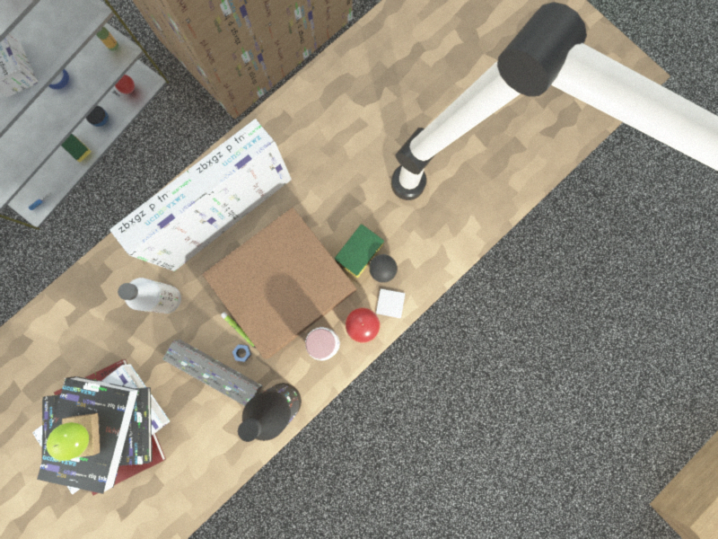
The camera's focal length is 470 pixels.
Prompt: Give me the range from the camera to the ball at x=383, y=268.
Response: 93.8 cm

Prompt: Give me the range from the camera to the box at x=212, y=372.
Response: 92.9 cm

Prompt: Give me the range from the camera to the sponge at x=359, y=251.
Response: 96.6 cm

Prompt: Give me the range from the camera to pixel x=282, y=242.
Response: 94.9 cm

